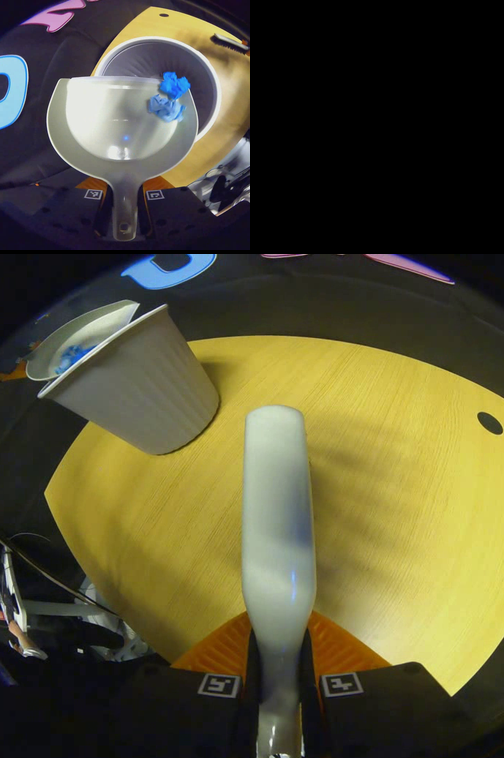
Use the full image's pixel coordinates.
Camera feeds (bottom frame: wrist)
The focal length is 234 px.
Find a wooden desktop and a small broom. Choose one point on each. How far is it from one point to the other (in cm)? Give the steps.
Wooden desktop: pixel (404, 532), depth: about 17.5 cm
Small broom: pixel (278, 532), depth: about 9.2 cm
Difference in the image plane: about 10.8 cm
Depth difference = 17.5 - 9.2 = 8.3 cm
Total distance = sqrt(difference in the image plane^2 + depth difference^2) = sqrt(10.8^2 + 8.3^2) = 13.6 cm
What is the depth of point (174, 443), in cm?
23.1
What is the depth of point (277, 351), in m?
0.255
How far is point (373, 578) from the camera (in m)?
0.175
